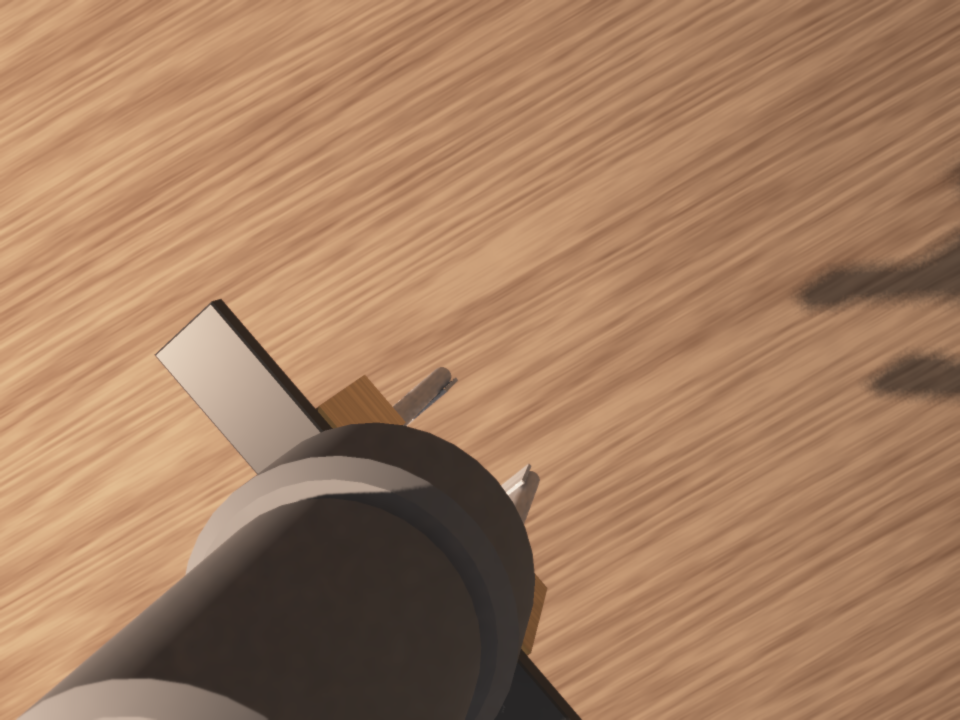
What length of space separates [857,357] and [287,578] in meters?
0.47

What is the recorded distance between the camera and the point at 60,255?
0.57m

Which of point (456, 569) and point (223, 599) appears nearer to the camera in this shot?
point (223, 599)

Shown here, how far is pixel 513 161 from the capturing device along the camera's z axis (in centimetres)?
56.1

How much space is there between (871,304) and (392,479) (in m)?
0.44

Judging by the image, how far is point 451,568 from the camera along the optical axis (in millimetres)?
182

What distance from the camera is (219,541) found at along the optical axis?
0.19m

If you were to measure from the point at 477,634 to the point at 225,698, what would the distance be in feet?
0.24

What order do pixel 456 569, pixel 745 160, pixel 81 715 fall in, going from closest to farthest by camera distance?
pixel 81 715, pixel 456 569, pixel 745 160

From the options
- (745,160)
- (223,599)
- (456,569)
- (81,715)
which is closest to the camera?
(81,715)

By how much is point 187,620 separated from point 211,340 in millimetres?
98

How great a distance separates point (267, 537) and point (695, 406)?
425 mm

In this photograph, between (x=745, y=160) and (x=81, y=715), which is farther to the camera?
(x=745, y=160)

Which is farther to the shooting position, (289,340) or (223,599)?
(289,340)

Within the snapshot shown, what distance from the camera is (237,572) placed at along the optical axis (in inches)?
5.94

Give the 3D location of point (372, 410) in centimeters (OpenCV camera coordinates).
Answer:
(-2.6, 1.2, 25.2)

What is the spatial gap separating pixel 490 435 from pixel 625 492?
0.08m

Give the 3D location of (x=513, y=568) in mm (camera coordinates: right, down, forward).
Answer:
(6, 39, 195)

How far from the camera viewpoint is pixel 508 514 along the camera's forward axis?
8.14 inches

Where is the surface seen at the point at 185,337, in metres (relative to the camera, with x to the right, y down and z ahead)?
(-0.063, -0.005, 0.223)

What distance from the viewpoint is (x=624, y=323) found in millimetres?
563

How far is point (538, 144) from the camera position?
22.08 inches

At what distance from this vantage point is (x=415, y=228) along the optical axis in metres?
0.56
